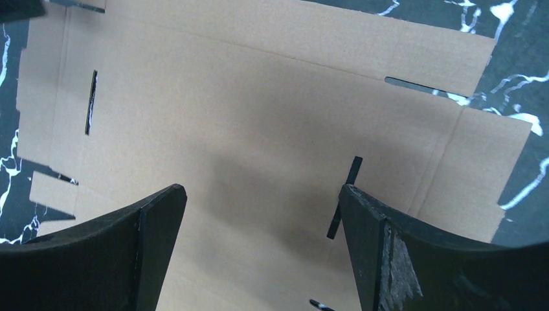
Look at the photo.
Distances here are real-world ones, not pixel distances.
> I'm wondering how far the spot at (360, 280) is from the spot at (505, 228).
3.0 in
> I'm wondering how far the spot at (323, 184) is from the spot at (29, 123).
10.0 in
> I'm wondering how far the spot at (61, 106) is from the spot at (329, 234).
9.0 in
